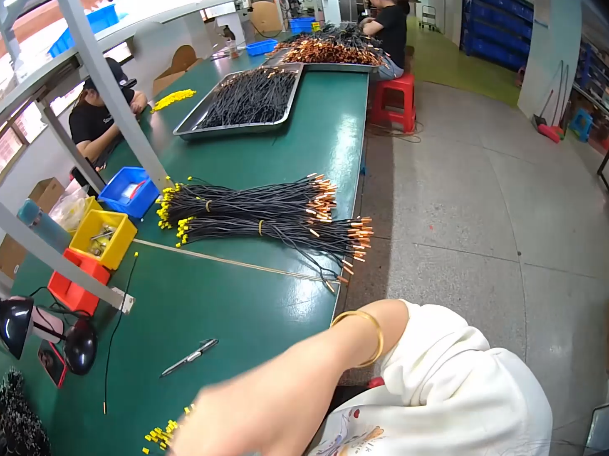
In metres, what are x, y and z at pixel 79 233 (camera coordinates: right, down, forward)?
(-0.622, 0.004, 0.508)

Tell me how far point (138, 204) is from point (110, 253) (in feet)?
0.579

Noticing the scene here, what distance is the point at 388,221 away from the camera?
141.1cm

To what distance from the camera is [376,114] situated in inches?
72.89

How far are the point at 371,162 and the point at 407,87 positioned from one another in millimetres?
691

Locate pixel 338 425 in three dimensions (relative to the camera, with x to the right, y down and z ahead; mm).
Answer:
(70, 345, 349)

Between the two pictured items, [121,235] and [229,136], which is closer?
[121,235]

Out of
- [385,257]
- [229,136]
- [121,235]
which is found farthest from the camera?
[385,257]

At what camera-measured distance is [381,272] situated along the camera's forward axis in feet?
4.042

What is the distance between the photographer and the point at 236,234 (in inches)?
19.60

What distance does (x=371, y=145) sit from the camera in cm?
177.3

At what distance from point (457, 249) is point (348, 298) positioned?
711 millimetres

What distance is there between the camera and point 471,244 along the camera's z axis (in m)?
1.308

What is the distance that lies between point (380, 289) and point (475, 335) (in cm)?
100.8

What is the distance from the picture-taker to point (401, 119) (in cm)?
194.9

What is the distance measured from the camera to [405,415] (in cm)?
19.2

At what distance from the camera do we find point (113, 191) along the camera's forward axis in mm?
642

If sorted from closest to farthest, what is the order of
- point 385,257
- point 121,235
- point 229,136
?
point 121,235 → point 229,136 → point 385,257

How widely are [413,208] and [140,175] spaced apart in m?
1.380

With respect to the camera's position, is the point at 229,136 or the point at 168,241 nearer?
the point at 168,241

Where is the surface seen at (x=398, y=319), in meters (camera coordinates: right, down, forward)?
(0.105, 0.098, 0.255)

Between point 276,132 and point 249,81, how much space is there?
0.317 m
